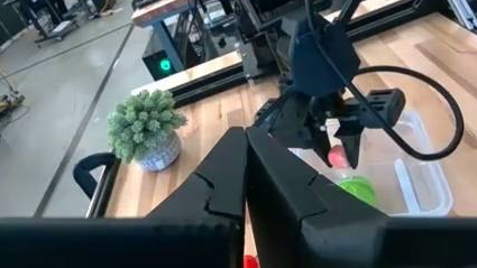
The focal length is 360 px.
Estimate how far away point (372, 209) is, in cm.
6.0
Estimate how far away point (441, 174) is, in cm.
43.5
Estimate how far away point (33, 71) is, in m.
4.344
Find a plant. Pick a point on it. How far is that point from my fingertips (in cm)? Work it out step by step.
Where the fingertips would meet: at (250, 146), depth ≈ 11.0 cm
Plant: at (143, 120), depth ≈ 61.3 cm
Ahead = object depth - fingertip depth = 61.3 - 11.0 = 50.3 cm
Right of the fingertips ≈ -13.5 cm
Down from the fingertips ≈ 4.5 cm
Distance = sqrt(ahead^2 + right^2 + down^2) = sqrt(50.3^2 + (-13.5)^2 + 4.5^2) = 52.3 cm
